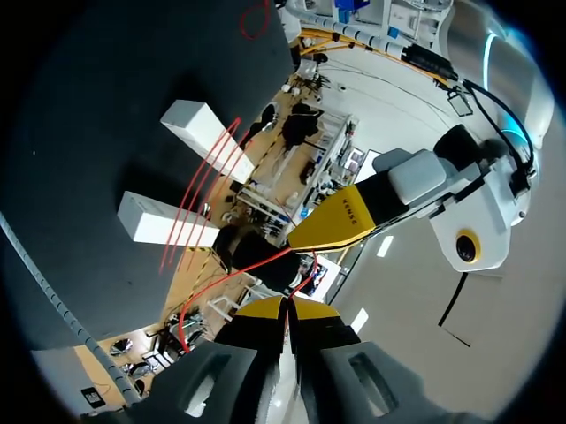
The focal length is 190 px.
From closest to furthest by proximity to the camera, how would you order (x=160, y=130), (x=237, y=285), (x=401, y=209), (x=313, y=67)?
1. (x=401, y=209)
2. (x=160, y=130)
3. (x=313, y=67)
4. (x=237, y=285)

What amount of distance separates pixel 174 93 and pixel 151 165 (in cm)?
16.9

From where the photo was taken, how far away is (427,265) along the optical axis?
7.840 feet

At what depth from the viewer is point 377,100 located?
2115mm

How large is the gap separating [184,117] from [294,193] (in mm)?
4046

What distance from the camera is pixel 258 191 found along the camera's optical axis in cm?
224.4

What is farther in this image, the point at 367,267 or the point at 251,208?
the point at 367,267

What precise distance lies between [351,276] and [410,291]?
3118 mm

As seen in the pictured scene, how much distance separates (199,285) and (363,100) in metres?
3.66

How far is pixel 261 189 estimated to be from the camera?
7.398ft

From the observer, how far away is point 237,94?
1.415 ft

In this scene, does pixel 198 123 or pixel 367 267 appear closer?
pixel 198 123

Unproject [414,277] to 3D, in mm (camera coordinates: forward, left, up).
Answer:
(2546, -2183, -1064)

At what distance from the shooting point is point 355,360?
0.04 meters

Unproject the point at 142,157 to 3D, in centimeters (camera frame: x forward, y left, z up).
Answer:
(29.5, 30.9, 12.5)

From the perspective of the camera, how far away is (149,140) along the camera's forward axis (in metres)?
0.29

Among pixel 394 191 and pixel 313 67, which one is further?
pixel 313 67

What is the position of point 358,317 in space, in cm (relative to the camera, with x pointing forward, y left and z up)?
(330.4, -149.3, -213.5)

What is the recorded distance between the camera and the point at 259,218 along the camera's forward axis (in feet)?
9.65

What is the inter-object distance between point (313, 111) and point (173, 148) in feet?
5.18

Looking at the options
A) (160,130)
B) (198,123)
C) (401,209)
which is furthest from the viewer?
(160,130)

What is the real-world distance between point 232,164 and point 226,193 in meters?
1.61

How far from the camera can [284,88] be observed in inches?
65.23
